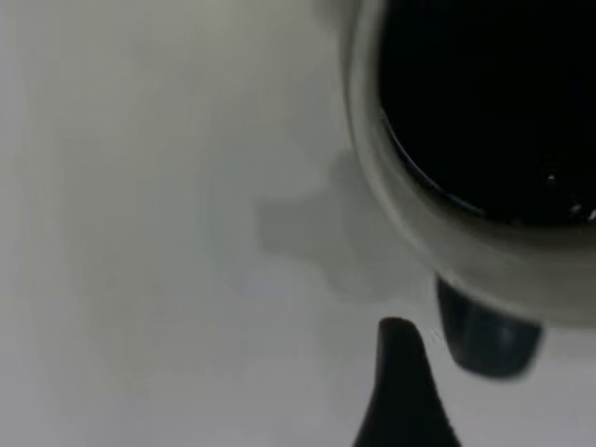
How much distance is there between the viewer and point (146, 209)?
24.3 centimetres

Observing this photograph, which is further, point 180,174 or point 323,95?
point 180,174

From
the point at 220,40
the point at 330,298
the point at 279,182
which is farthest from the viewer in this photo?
the point at 330,298

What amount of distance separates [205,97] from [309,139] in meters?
0.042

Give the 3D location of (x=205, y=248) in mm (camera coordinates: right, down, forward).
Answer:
(-43, 8, 246)

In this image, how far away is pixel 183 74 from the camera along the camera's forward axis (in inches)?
8.35

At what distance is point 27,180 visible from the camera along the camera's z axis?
0.250 metres

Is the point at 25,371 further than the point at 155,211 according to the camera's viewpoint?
Yes

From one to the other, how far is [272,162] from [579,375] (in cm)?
15.3

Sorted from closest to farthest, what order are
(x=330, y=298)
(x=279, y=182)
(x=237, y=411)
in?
(x=279, y=182) → (x=330, y=298) → (x=237, y=411)

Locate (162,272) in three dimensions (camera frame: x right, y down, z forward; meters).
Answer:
(-0.064, 0.019, 0.257)

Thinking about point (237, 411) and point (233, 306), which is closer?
point (233, 306)

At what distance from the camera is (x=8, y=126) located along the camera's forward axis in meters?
0.240

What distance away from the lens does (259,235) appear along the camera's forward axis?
0.779 ft

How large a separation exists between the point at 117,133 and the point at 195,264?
64 millimetres

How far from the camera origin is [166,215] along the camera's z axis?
0.796 ft

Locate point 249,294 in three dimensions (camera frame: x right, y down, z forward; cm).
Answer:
(-2.5, 2.9, 25.3)

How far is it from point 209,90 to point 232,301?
0.310 ft

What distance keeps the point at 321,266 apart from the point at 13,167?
140mm

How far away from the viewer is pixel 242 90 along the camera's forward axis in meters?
0.210

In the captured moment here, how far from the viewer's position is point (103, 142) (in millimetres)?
233

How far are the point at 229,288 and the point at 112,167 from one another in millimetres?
71

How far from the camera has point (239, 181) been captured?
0.228 m
